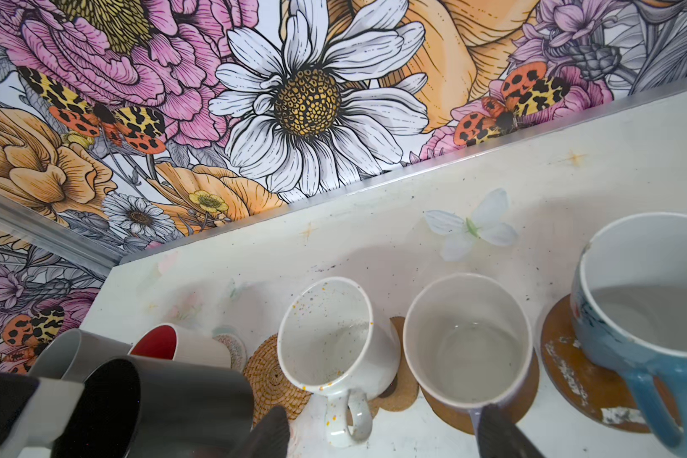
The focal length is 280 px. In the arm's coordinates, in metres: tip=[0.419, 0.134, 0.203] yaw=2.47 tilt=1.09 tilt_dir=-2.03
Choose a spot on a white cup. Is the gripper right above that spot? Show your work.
White cup: at (322, 334)
Where the gripper would land: (462, 442)
Error right in the picture ≈ -0.125 m
Error up in the picture ≈ 0.093 m
Picture right, in the arm's axes = (cos(yaw), sin(yaw)) = (cos(2.47), sin(2.47)) = (-0.783, 0.622)
Picture up, in the arm's axes = (-sin(yaw), cos(yaw)) = (-0.622, -0.783)
Move = error right · picture right + error up · picture up = -0.125 · (-0.783, 0.622) + 0.093 · (-0.622, -0.783) = (0.040, -0.151) m
Target = tip + move = (0.419, 0.134) + (0.040, -0.151) = (0.459, -0.017) m
Distance to move = √(0.040² + (-0.151)²) = 0.156 m
Lined up (within 0.02 m)? 0.156 ≥ 0.02, so no
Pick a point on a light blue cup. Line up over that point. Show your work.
Light blue cup: at (678, 294)
Where the gripper would land: (462, 442)
Error right in the picture ≈ 0.165 m
Error up in the picture ≈ 0.075 m
Picture right, in the arm's axes = (cos(yaw), sin(yaw)) = (cos(2.47), sin(2.47)) = (-0.783, 0.622)
Picture up, in the arm's axes = (-sin(yaw), cos(yaw)) = (-0.622, -0.783)
Move = error right · picture right + error up · picture up = 0.165 · (-0.783, 0.622) + 0.075 · (-0.622, -0.783) = (-0.176, 0.044) m
Target = tip + move = (0.419, 0.134) + (-0.176, 0.044) = (0.243, 0.178) m
Distance to move = √((-0.176)² + 0.044²) = 0.181 m
Lined up to begin with (within 0.02 m)? 0.181 ≥ 0.02, so no
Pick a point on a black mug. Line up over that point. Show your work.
Black mug: at (160, 420)
Where the gripper would land: (462, 442)
Error right in the picture ≈ -0.158 m
Error up in the picture ≈ 0.010 m
Picture right, in the arm's axes = (cos(yaw), sin(yaw)) = (cos(2.47), sin(2.47)) = (-0.783, 0.622)
Picture up, in the arm's axes = (-sin(yaw), cos(yaw)) = (-0.622, -0.783)
Move = error right · picture right + error up · picture up = -0.158 · (-0.783, 0.622) + 0.010 · (-0.622, -0.783) = (0.117, -0.106) m
Target = tip + move = (0.419, 0.134) + (0.117, -0.106) = (0.536, 0.028) m
Distance to move = √(0.117² + (-0.106)²) = 0.158 m
Lined up to begin with (within 0.02 m)? 0.158 ≥ 0.02, so no
